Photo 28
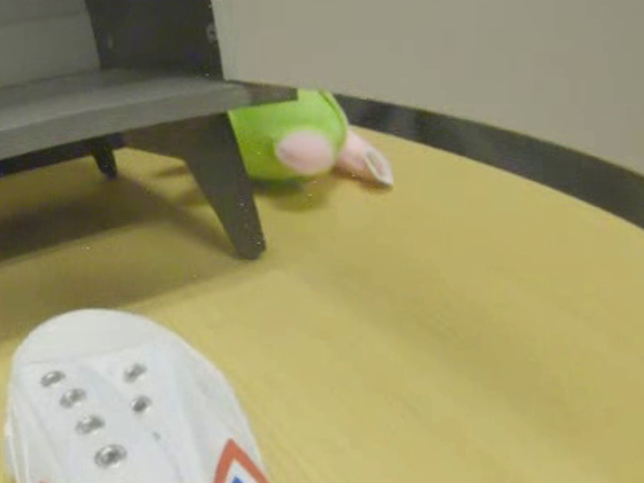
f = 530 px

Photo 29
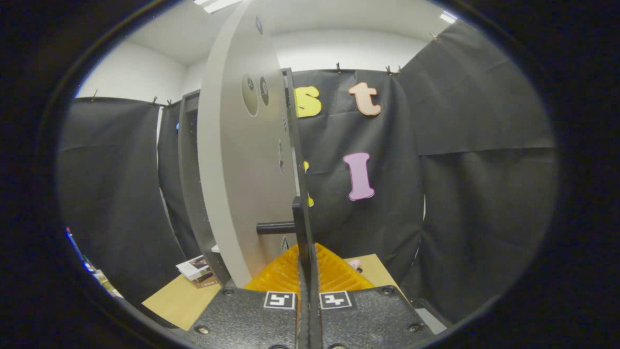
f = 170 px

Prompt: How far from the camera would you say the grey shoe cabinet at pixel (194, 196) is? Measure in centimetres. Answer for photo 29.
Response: 48.9 cm

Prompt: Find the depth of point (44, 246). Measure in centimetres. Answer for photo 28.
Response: 34.9 cm

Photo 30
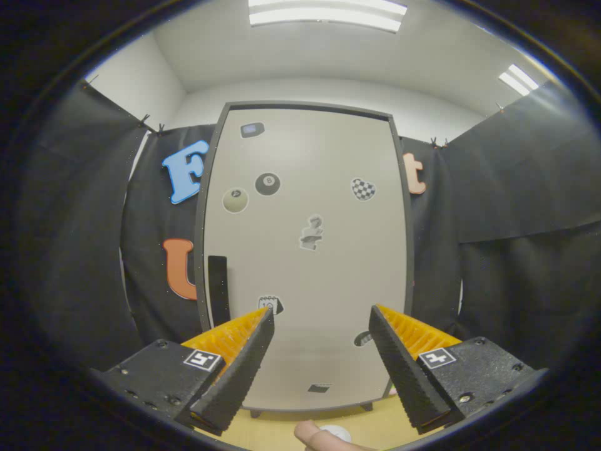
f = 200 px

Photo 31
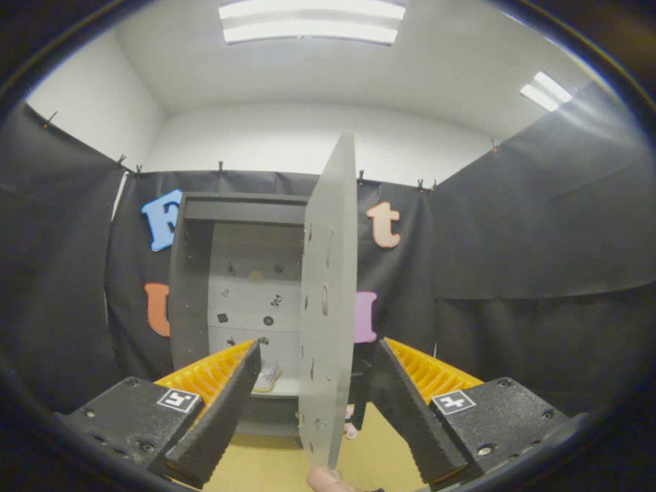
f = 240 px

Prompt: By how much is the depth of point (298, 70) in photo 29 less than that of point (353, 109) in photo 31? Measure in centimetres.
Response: 69.1 cm

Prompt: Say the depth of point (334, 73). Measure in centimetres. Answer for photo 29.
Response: 98.1 cm

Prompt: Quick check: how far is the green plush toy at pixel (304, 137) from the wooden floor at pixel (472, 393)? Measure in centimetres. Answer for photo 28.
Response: 27.4 cm

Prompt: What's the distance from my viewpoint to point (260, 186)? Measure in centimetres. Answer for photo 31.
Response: 117.0 cm

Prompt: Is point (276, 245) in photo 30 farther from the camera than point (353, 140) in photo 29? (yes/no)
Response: no

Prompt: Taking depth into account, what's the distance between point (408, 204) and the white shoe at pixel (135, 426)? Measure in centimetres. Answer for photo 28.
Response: 37.2 cm

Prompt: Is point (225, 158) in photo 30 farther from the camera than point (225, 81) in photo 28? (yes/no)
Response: yes

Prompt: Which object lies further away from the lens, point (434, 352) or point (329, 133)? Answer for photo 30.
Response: point (329, 133)

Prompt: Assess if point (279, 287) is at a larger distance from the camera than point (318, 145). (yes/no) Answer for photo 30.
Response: no

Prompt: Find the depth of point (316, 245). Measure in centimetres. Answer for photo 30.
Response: 33.6 cm

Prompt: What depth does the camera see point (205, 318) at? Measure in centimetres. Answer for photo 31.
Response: 73.8 cm

